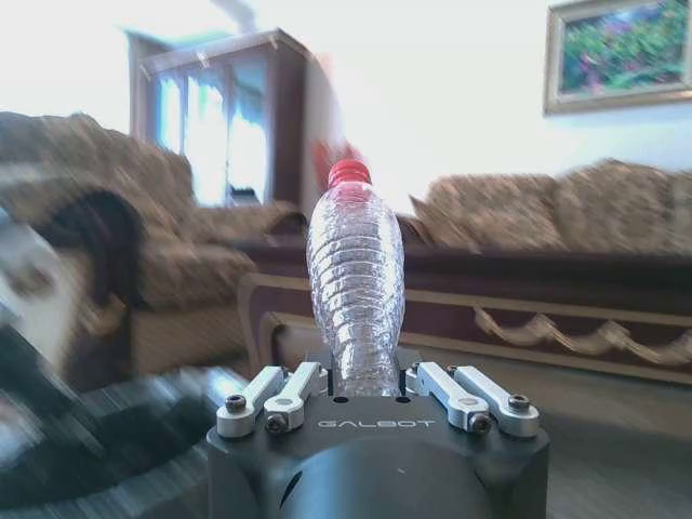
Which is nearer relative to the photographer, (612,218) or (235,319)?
(235,319)

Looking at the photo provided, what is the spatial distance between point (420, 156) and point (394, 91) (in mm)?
533

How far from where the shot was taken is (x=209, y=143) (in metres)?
3.54

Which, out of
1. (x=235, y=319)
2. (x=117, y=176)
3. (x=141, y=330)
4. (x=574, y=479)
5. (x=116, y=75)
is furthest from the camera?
(x=116, y=75)

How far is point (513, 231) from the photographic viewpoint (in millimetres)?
2194

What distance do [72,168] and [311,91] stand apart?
2219mm

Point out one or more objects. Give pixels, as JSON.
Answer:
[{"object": "cap", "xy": [348, 171]}, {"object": "bottle", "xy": [355, 287]}]

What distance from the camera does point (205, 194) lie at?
134.16 inches

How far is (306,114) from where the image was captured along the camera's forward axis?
11.421ft

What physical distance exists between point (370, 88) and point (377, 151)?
1.600 ft

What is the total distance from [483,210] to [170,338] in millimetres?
1858

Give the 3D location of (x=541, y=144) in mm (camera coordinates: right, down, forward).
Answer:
(1249, -739, 2634)

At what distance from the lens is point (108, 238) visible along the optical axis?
1.18 meters

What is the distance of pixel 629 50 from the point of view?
2.39 m

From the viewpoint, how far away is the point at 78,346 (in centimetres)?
115.2

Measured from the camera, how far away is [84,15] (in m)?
3.43

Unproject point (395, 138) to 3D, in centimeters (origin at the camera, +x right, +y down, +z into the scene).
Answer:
(39.6, -90.7, 310.8)

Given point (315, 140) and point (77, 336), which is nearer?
point (77, 336)
